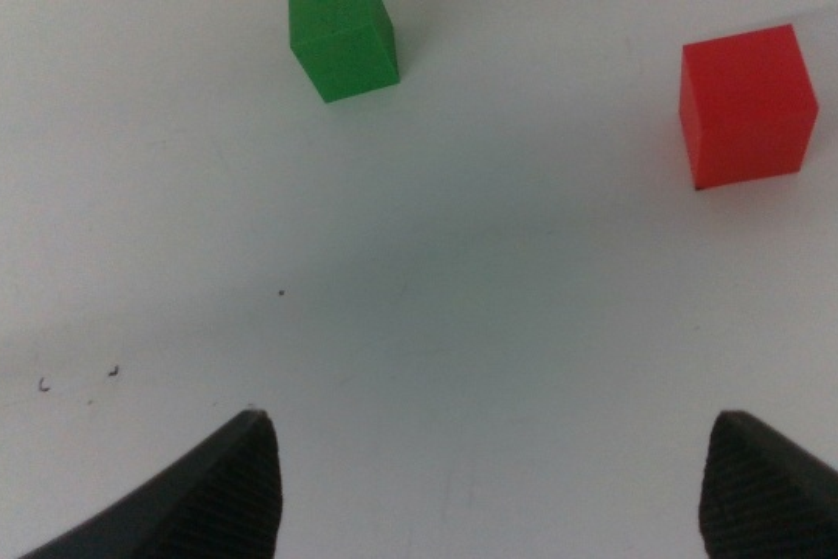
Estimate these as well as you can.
jaw alignment to the red cube @ (747, 92) = 12.7cm right, then 3.9cm up
in-hand camera vertical offset from the tool axis to the green cube @ (343, 44) = 5.7cm up
fingers to the red cube @ (747, 92) forward along the gripper's pointing direction = 23.1cm
tool tip to the green cube @ (343, 44) along axis = 32.5cm
